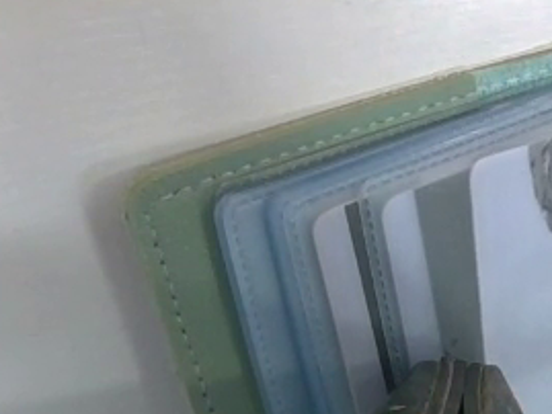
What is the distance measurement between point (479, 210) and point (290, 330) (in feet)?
0.120

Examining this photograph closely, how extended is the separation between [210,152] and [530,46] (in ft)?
0.184

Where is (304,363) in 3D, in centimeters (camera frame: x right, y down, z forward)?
(0.5, 2.5, 14.5)

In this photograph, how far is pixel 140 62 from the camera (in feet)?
0.415

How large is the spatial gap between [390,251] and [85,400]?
5.1 centimetres

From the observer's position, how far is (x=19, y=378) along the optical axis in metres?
0.136

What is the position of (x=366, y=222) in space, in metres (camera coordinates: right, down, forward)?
(0.014, 0.002, 0.140)

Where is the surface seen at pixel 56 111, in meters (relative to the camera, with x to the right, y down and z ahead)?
(-0.027, -0.012, 0.125)

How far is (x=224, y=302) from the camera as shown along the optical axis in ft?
0.456

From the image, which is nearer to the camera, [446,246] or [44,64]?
[44,64]

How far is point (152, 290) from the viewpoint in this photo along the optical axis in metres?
0.136

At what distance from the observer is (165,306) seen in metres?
0.137

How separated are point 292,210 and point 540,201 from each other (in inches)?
1.76

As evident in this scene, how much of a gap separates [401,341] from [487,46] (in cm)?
5.1

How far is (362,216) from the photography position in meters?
0.140

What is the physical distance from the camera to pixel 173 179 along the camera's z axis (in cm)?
13.2

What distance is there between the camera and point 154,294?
0.136 meters

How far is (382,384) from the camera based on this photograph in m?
0.149
